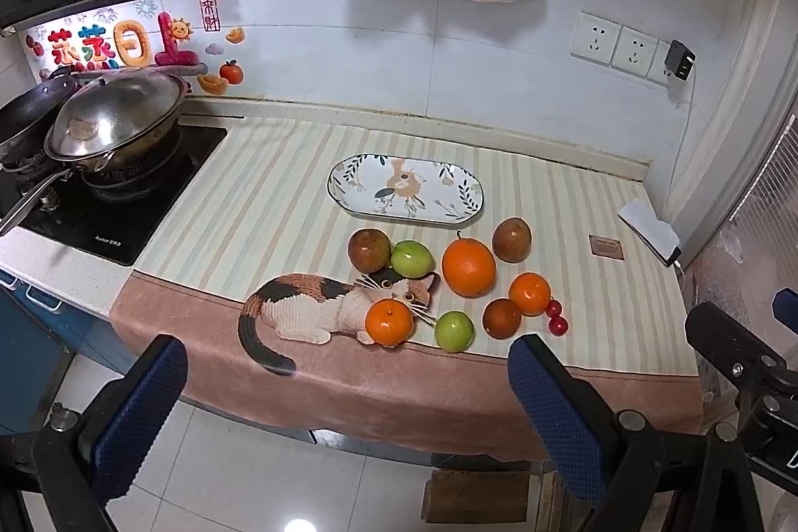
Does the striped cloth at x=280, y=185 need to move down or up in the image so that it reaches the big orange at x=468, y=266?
down
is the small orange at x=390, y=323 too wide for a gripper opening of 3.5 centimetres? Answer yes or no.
yes
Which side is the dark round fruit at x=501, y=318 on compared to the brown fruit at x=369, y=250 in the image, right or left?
right
